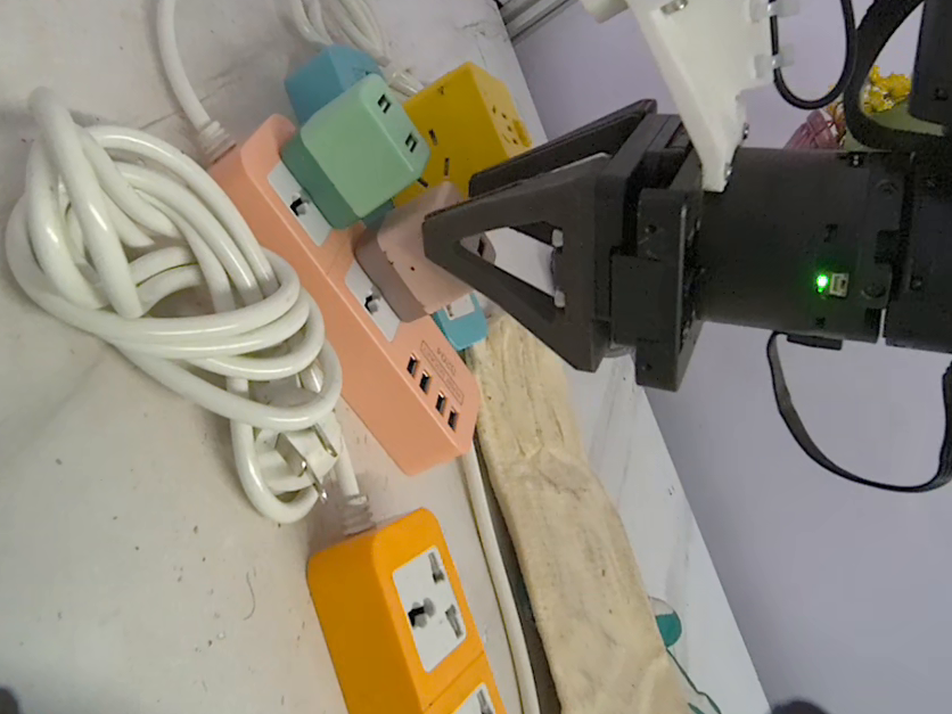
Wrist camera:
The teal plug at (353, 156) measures 52mm across.
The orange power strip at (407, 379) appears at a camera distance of 328mm.
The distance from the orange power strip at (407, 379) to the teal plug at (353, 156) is 91mm.
